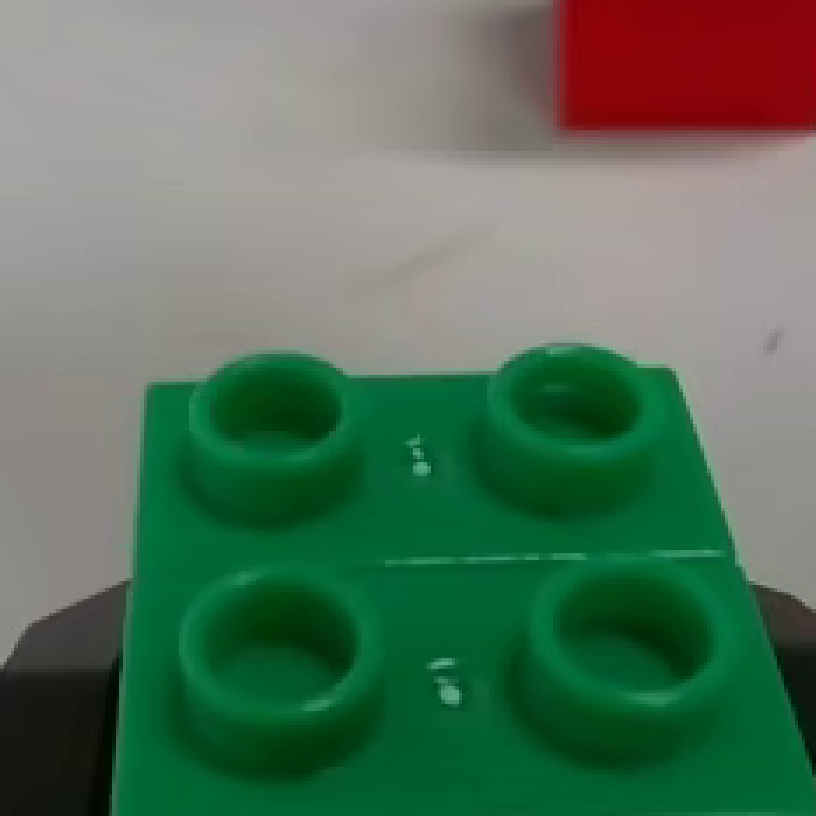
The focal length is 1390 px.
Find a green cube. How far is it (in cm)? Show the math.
Position in the image: (464, 768)
Endpoints: (120, 691), (782, 691)
Span in the image = 782 − 120 = 662 px
Real span ≈ 3.3 cm
Depth = focal length × real span ÷ span in the image = 1390 × 3.3 ÷ 662 = 6.9 cm
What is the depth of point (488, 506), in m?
0.076
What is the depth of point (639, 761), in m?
0.065
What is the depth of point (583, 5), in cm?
15.8
